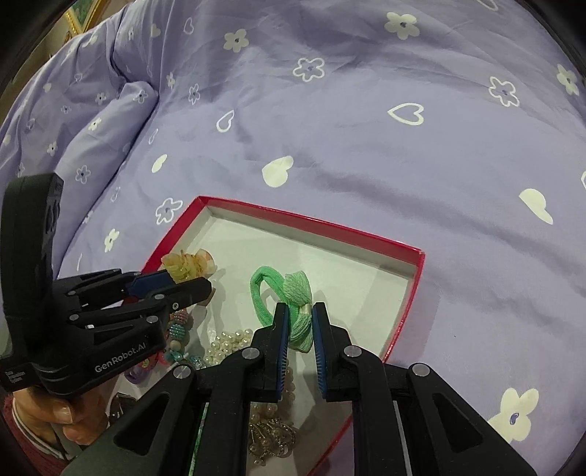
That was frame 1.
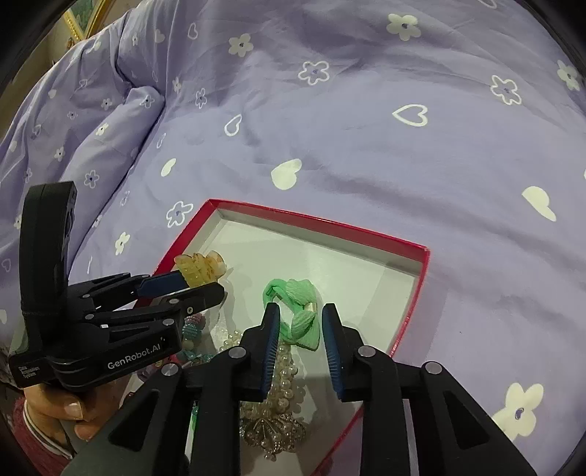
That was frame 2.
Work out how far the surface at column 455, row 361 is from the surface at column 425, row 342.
2.3 centimeters.
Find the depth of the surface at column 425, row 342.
10.6 centimeters.
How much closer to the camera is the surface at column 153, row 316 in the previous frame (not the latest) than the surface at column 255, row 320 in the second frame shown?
5.3 centimeters.
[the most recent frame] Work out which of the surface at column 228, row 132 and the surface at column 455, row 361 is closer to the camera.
The surface at column 455, row 361.
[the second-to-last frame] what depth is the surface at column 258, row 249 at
17.8 centimeters.
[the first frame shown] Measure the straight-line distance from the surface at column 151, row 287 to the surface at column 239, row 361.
12.3 centimeters.
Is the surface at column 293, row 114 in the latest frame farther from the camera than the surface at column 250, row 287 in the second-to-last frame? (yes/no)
Yes.
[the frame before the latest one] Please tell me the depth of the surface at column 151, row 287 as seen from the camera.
14.9 centimeters.
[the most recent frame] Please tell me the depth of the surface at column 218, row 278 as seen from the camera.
18.7 centimeters.
